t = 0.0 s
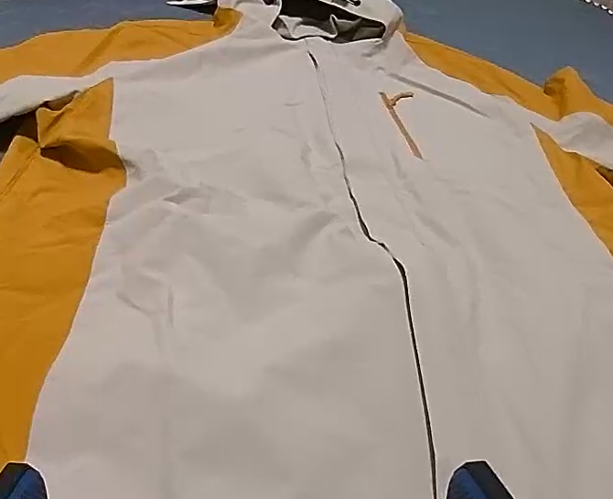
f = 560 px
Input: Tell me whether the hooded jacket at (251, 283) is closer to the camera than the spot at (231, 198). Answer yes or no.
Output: yes
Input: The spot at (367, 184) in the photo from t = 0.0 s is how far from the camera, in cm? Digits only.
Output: 45.3
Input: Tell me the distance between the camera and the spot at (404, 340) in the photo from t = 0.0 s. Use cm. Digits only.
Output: 31.8
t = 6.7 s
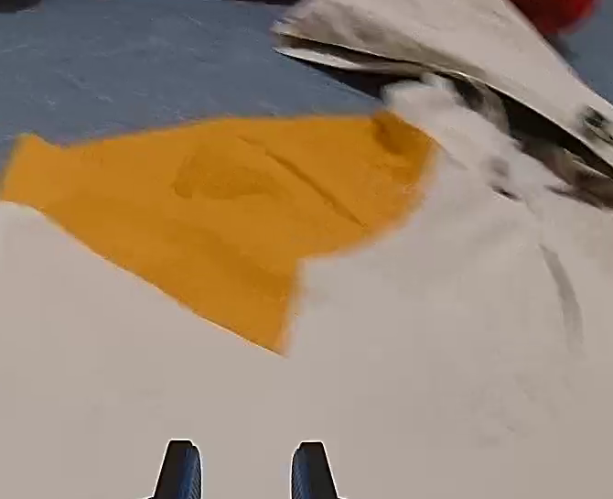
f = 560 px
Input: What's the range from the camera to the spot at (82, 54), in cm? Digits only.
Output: 46.3
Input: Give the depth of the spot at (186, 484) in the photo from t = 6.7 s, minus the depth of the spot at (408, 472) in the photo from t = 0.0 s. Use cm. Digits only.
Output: -15.6
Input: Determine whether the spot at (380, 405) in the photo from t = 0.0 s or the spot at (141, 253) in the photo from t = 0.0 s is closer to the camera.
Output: spot at (380, 405) in the photo from t = 0.0 s
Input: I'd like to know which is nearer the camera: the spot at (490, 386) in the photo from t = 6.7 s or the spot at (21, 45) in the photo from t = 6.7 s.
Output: spot at (490, 386) in the photo from t = 6.7 s
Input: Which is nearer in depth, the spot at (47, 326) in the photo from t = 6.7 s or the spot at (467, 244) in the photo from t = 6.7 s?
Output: spot at (47, 326) in the photo from t = 6.7 s
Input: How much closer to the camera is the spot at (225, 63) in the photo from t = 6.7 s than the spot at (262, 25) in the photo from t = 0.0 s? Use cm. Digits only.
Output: 16.3
